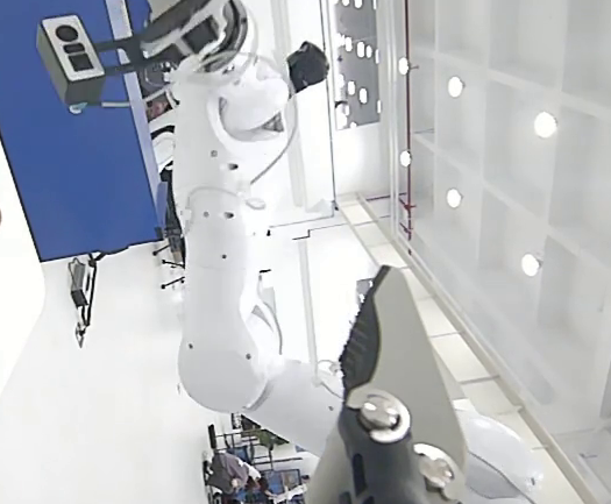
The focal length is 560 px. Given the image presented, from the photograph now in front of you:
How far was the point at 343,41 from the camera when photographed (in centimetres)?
728.7

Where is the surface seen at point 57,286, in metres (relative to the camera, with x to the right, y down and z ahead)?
(-1.326, 0.188, 2.837)

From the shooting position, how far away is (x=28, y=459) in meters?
2.21

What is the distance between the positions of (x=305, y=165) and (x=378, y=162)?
98.8 cm

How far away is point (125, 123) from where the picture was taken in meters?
1.09

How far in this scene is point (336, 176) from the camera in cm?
763.1

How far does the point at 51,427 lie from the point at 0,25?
7.098ft

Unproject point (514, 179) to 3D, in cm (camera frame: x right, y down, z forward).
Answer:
(202.0, -71.0, 622.0)

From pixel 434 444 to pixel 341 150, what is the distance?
7602mm

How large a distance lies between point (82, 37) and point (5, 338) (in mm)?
359

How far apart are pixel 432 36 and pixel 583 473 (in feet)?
15.93

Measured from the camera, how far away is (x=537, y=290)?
618.6cm

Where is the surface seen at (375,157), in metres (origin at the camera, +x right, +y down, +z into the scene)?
(0.865, -1.210, 7.701)

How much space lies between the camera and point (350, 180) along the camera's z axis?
770.4 centimetres

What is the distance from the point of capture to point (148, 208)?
1173mm

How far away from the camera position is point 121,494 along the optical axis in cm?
351.9

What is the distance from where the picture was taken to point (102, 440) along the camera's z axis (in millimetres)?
3321
